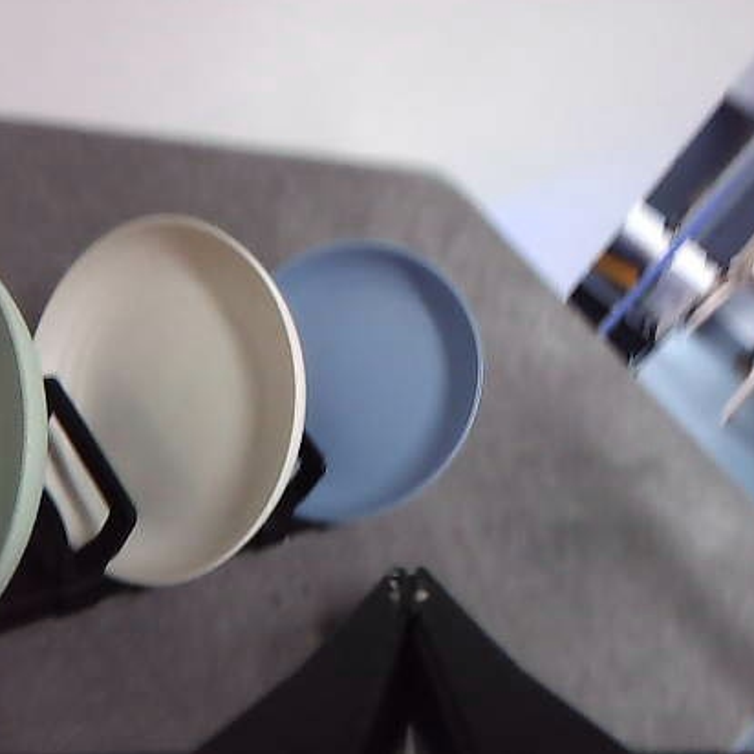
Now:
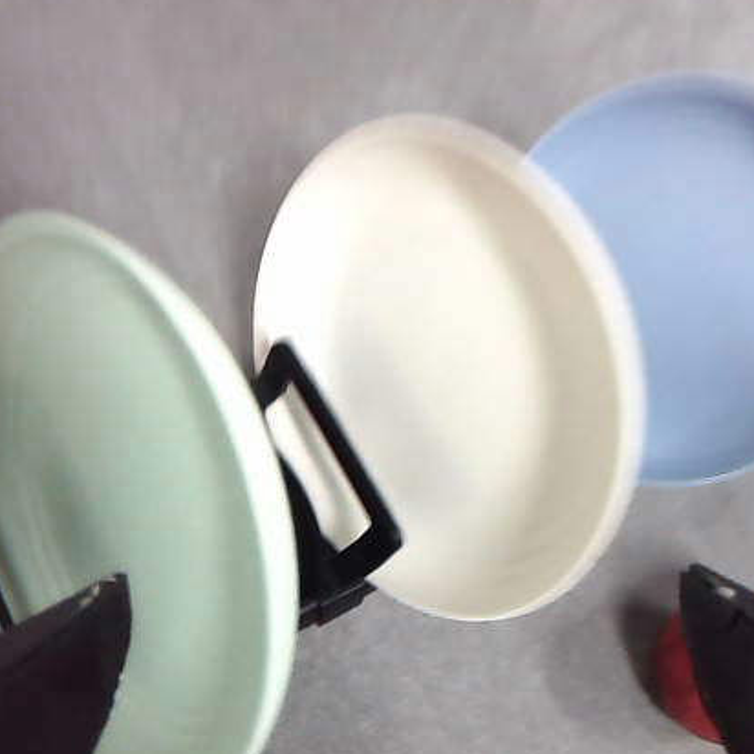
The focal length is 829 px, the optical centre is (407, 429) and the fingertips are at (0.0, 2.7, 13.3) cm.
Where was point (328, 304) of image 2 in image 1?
[90, 360]
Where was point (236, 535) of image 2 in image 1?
[5, 443]
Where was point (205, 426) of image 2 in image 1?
out of view
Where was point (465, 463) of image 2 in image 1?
[190, 466]
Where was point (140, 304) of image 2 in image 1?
out of view
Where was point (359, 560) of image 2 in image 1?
[98, 552]
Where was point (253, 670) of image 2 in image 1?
out of view
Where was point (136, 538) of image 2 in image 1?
out of view
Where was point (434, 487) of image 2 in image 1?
[166, 491]
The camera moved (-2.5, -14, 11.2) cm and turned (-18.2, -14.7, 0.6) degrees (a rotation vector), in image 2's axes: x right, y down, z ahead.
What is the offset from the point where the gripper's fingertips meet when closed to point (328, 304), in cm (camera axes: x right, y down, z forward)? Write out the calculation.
In image 1: (90, 360)
Lens distortion: small
Without the rotation = (90, 360) rotated by (18.2, 14.7, -0.6) degrees = (301, 93)
Shift in y = 93 - 304 = -211 px
Pixels from centre = 93 - 429 = -336 px
Depth = (focal length * move down - pixels from centre * move ahead) / shift = (829 * (-14) - (-336) * 11.2) / (-211) = (-11606 - (-3763.2)) / (-211) = -7842.8 / (-211) = 37.2 cm
Right of the camera = (x - centre x) * depth / focal length = (328 - 407) * 37.2 / 829 = -3.5 cm
Down from the camera = (y - centre y) * depth / focal length = (304 - 429) * 37.2 / 829 = -5.6 cm
Offset = (right, down, depth) - fingertips = (-3.5, -5.6, 37.2) - (0.0, 2.7, 13.3) = (-3.5, -8.3, 23.9) cm
Between the fingers? no
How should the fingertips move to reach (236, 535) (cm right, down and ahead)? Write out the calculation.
In image 1: (5, 443)
Lens distortion: small
Without the rotation = (5, 443) rotated by (18.2, 14.7, -0.6) degrees = (232, 184)
Shift in y = 184 - 535 = -351 px
Pixels from centre = 184 - 429 = -245 px
Depth = (focal length * move down - pixels from centre * move ahead) / shift = (829 * (-14) - (-245) * 11.2) / (-351) = (-11606 - (-2744)) / (-351) = -8862 / (-351) = 25.2 cm
Right of the camera = (x - centre x) * depth / focal length = (236 - 407) * 25.2 / 829 = -5.2 cm
Down from the camera = (y - centre y) * depth / focal length = (535 - 429) * 25.2 / 829 = 3.2 cm
Offset = (right, down, depth) - fingertips = (-5.2, 3.2, 25.2) - (0.0, 2.7, 13.3) = (-5.2, 0.5, 11.9) cm
Between the fingers? no
